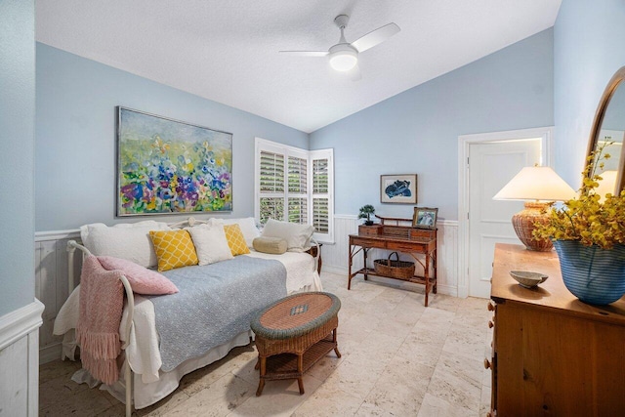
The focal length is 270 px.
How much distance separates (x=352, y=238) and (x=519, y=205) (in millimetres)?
2058

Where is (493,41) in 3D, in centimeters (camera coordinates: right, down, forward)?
(205, -189, 305)

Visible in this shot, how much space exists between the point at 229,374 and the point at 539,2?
419 centimetres

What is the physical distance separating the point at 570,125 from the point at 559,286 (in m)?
2.05

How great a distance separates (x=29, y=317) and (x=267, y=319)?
1.28 m

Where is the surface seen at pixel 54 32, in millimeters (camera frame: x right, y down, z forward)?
(-1957, -1331, 2047)

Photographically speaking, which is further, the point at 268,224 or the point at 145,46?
the point at 268,224

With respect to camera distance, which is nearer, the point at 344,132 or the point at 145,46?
the point at 145,46

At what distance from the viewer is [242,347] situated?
241 cm

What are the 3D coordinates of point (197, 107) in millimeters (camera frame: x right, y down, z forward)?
(-1356, -1189, 3193)

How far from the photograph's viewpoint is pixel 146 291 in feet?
5.65

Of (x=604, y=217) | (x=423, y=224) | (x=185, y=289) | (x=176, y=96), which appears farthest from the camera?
(x=423, y=224)

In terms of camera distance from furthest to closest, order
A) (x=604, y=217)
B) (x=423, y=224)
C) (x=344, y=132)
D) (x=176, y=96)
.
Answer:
1. (x=344, y=132)
2. (x=423, y=224)
3. (x=176, y=96)
4. (x=604, y=217)

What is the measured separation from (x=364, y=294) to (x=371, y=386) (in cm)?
177

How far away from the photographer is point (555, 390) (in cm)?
84

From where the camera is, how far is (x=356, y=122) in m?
4.36

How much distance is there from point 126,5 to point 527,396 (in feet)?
10.0

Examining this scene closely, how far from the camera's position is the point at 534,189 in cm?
172

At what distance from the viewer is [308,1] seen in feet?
6.86

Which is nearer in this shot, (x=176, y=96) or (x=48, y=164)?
(x=48, y=164)

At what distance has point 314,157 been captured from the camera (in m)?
4.89

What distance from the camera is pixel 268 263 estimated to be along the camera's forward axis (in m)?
2.66

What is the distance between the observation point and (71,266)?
218cm
